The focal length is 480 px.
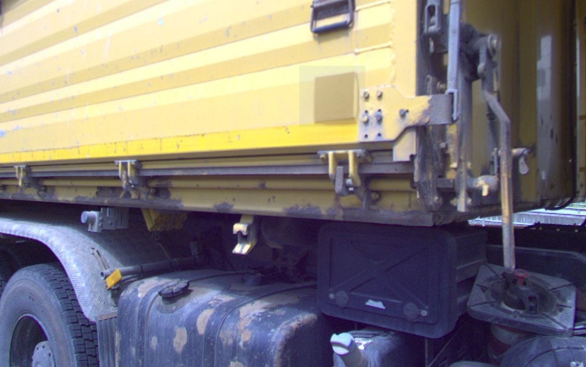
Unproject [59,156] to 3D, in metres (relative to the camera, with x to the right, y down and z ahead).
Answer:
(-1.15, -0.13, 2.32)

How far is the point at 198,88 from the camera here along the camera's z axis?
188 cm

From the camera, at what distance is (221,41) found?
1500mm

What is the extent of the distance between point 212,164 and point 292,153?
27cm

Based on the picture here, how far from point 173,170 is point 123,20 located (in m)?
0.50

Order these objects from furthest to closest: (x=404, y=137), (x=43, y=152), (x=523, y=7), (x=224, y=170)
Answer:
(x=43, y=152) → (x=224, y=170) → (x=523, y=7) → (x=404, y=137)

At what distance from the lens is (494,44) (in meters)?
1.09

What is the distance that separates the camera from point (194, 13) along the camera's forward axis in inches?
57.6

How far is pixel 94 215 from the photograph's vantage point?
2746 mm

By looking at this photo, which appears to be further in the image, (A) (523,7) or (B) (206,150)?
(B) (206,150)

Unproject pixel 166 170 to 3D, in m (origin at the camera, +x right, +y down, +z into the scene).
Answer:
(-0.42, -0.04, 1.57)

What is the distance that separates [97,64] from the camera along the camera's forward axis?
1.64m

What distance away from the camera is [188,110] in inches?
74.8

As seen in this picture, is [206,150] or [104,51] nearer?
[104,51]

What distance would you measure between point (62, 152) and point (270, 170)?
113 cm

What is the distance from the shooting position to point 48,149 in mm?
2278

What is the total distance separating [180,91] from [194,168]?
0.48 m

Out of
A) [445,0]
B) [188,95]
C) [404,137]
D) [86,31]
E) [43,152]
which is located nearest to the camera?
[445,0]

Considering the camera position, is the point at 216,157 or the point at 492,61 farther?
the point at 216,157

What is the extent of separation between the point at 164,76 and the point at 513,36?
4.04 ft

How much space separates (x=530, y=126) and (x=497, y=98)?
0.39 ft

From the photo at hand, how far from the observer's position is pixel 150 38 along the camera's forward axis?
159 cm

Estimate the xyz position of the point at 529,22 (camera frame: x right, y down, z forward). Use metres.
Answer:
(0.61, -0.40, 1.27)
